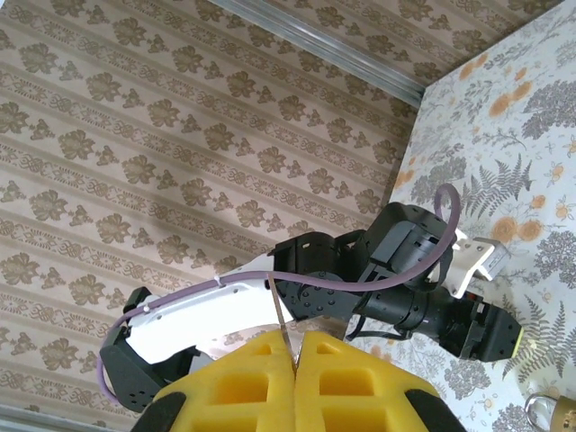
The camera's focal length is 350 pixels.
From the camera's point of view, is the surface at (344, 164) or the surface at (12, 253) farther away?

surface at (344, 164)

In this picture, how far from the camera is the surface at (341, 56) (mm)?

893

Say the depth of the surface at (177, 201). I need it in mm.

804

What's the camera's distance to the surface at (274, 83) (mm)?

870

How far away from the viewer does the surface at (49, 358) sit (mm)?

727

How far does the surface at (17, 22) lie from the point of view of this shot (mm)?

732

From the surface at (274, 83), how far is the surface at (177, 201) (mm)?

372

